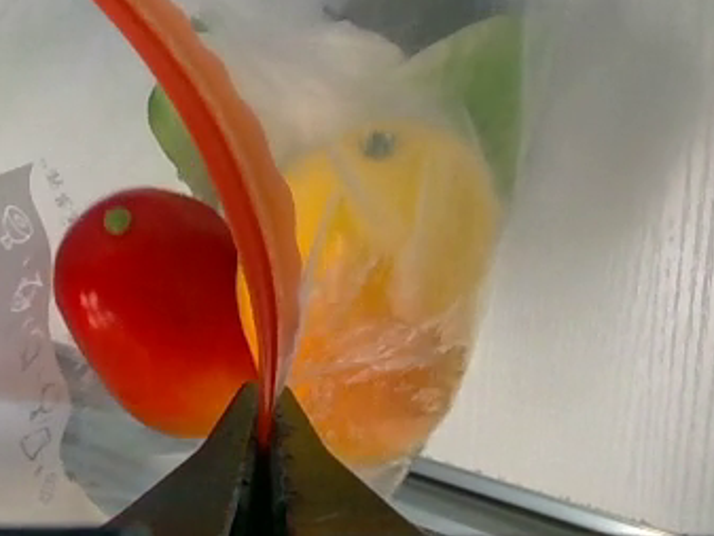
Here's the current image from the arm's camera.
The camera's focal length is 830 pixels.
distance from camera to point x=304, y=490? ~99mm
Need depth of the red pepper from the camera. ~205mm
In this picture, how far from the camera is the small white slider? not in frame
